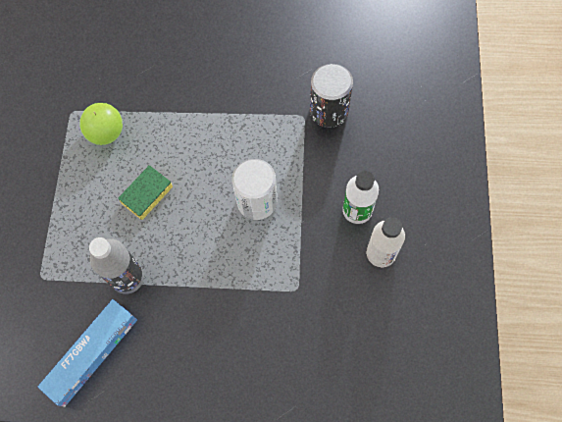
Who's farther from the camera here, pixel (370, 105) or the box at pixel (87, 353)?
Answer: Pixel (370, 105).
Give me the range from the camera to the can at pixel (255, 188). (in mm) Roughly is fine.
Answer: 1067 millimeters.
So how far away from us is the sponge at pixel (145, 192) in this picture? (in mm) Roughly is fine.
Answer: 1161 millimeters.
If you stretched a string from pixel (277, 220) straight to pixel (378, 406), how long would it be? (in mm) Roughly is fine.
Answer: 359 millimeters.
